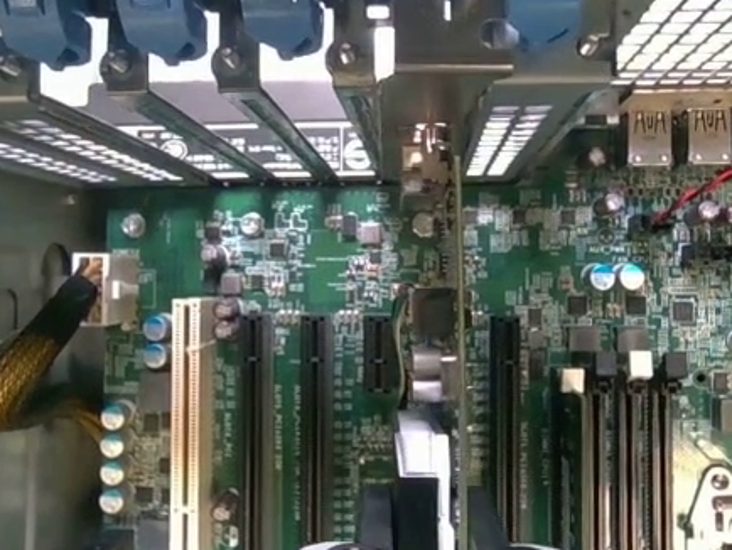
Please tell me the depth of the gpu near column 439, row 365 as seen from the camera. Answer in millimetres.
Estimated at 163 millimetres.

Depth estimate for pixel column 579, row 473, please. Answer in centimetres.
Roughly 20.5 centimetres.

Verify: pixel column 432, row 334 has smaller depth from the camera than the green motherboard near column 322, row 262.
yes

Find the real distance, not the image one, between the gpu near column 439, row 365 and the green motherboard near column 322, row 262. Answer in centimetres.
I'd say 7.4 centimetres.

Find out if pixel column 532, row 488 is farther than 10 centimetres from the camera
yes

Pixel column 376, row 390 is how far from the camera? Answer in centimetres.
Somewhere near 21.7 centimetres.

